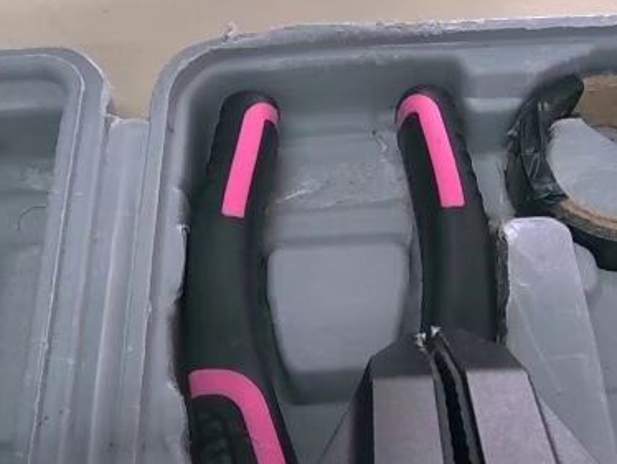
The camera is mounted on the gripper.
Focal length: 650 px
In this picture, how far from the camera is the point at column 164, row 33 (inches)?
around 6.8 in

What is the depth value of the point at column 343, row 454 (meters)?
around 0.067 m

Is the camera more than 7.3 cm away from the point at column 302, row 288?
yes

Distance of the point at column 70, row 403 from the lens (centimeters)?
around 10.2 cm

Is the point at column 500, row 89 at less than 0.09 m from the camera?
no

